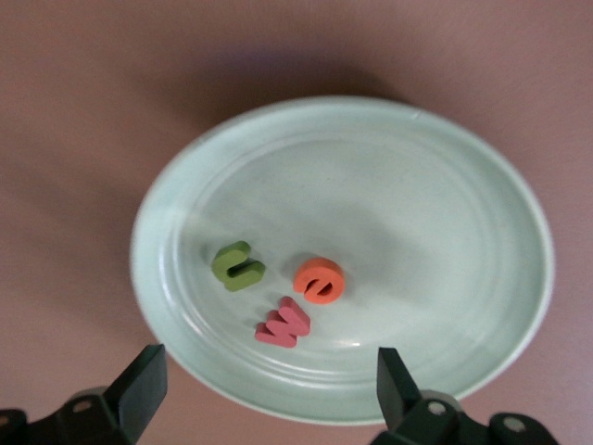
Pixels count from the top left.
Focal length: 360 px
**Question:** Determine if the pale green plate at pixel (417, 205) is positioned left of the end effector. True or false?
**Answer:** false

**Question:** Robot, how far forward along the gripper's pointing direction is the pale green plate from your fingertips?
**Answer:** about 0.5in

**Question:** Compute the up-down displacement of the pale green plate from the gripper's pointing axis in the gripper's frame.
**Answer:** 2.7in up

